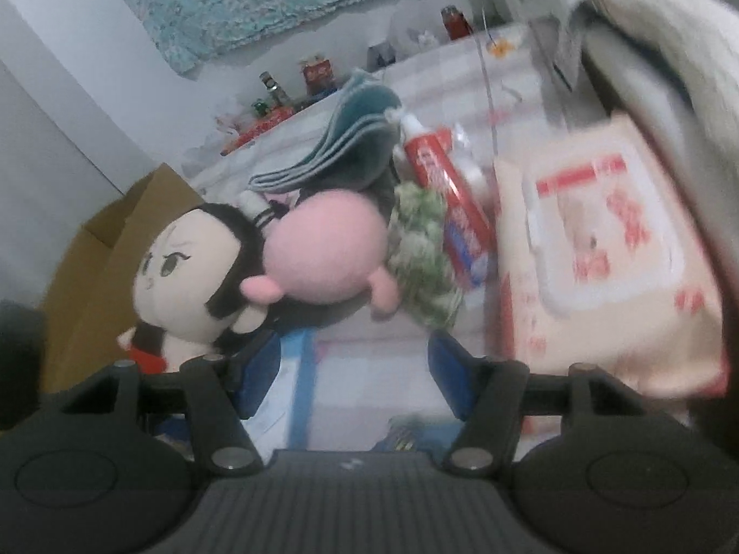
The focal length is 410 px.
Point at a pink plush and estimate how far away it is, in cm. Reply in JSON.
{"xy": [324, 251], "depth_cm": 28.7}
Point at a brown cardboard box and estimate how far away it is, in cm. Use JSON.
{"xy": [85, 315], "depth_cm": 35.1}
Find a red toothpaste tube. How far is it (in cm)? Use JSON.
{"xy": [469, 237], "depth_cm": 27.2}
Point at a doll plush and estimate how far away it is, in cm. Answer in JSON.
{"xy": [190, 305], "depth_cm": 28.7}
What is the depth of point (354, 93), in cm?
29.4
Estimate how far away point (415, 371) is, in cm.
25.9
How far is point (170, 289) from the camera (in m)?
0.29
